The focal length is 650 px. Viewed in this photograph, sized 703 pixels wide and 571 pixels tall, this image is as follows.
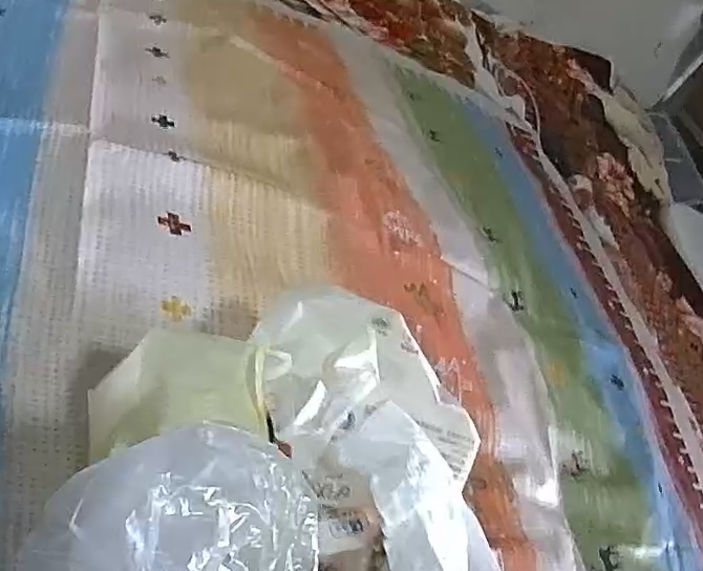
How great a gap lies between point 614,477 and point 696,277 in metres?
0.68

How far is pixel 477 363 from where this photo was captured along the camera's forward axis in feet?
1.53

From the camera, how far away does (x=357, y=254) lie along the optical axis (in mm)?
452

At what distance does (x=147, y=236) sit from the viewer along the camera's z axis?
0.35m

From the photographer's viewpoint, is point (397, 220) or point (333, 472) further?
point (397, 220)

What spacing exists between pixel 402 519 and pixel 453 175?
49.9 cm

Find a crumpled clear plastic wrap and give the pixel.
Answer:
(193, 530)

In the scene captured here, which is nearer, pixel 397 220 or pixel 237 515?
pixel 237 515

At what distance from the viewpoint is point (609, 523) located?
1.505ft

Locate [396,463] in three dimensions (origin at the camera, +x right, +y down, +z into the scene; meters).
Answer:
(0.020, 0.072, 0.260)

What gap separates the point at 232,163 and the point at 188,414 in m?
0.28

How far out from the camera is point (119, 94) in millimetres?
433

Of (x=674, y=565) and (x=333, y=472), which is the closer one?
(x=333, y=472)

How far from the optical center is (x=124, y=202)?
1.169ft

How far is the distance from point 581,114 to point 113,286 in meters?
1.03

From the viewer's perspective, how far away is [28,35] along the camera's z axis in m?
0.43

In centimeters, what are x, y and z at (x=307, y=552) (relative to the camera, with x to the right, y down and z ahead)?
(-0.9, 6.4, 14.6)

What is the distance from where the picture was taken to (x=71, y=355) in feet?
0.89
